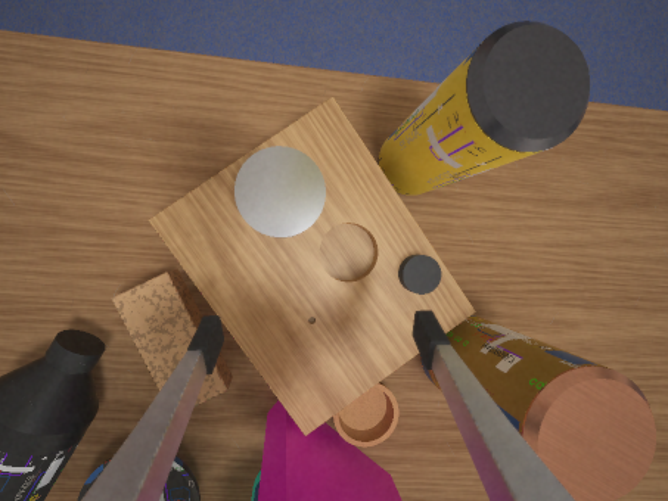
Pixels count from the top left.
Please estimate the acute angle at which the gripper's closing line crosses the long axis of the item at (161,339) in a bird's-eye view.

66°

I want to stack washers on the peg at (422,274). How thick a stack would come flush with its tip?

0.009 m

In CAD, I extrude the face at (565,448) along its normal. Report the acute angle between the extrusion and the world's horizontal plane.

90°

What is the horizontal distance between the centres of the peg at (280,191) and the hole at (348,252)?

0.056 m

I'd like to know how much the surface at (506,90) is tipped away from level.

0°

